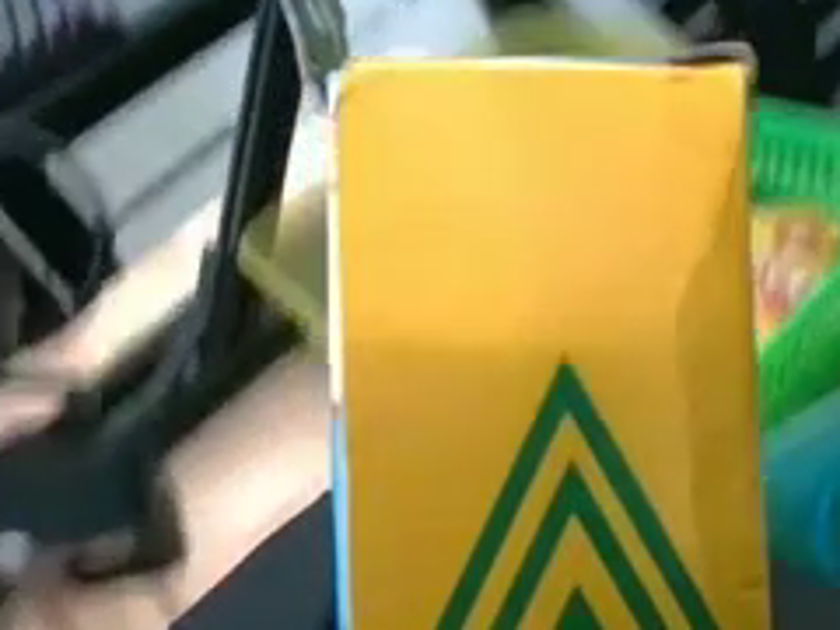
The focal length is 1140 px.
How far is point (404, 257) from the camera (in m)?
0.07
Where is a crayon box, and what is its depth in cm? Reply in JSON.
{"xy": [554, 481], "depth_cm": 6.7}
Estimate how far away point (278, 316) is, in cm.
54.3
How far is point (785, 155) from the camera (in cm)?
42.1
